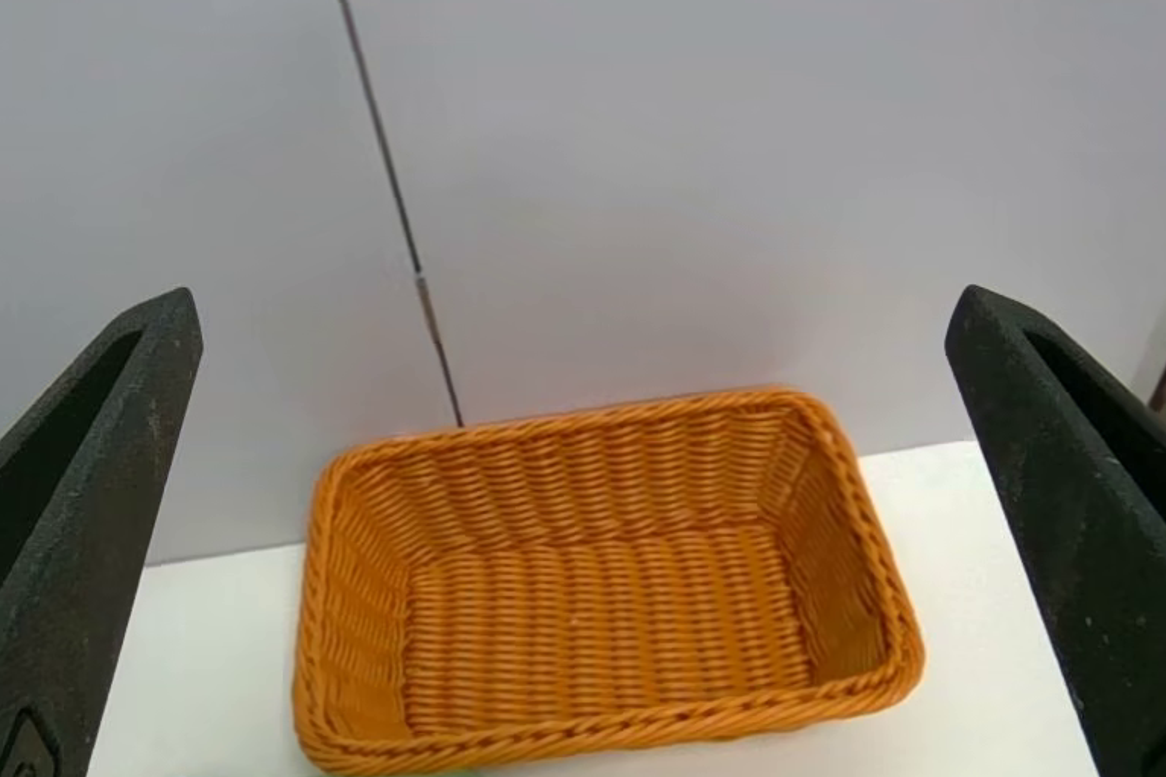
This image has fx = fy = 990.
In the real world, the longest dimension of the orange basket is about 11.8 inches.
